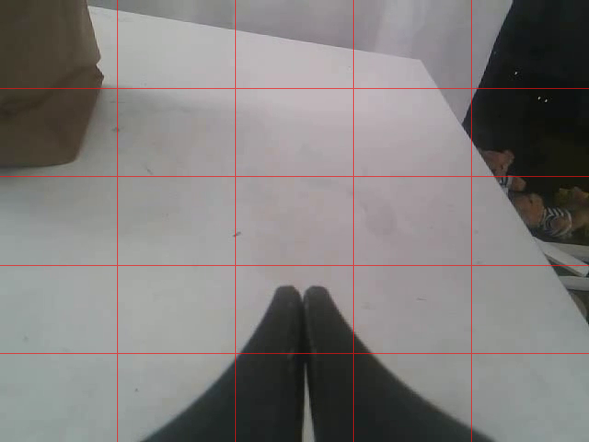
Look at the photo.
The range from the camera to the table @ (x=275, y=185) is forty centimetres.
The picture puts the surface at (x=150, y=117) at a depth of forty-four centimetres.
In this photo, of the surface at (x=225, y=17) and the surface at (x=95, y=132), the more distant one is the surface at (x=225, y=17).
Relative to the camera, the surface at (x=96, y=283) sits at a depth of twenty-eight centimetres.
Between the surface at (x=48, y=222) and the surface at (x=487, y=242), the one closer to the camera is the surface at (x=48, y=222).
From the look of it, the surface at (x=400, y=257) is thirty-six centimetres from the camera.
